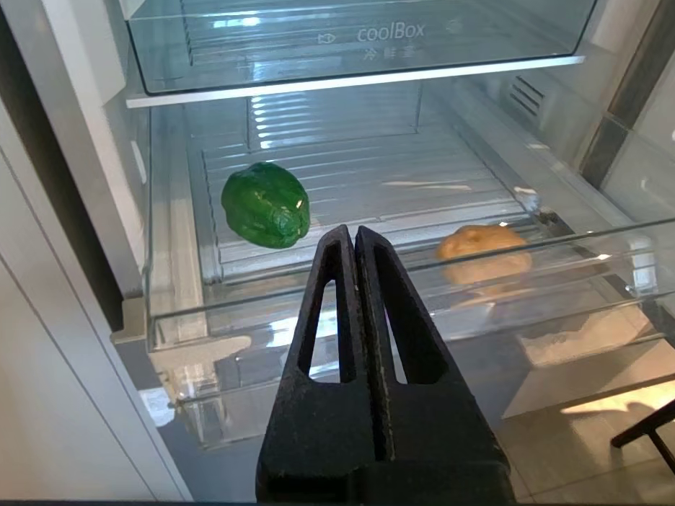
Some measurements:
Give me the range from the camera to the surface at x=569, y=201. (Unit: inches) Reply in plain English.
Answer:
The surface at x=569, y=201 sits about 20.7 inches away.
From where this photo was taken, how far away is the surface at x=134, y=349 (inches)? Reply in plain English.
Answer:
Somewhere near 17.9 inches.
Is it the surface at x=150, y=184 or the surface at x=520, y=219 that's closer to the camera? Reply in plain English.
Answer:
I'd say the surface at x=150, y=184.
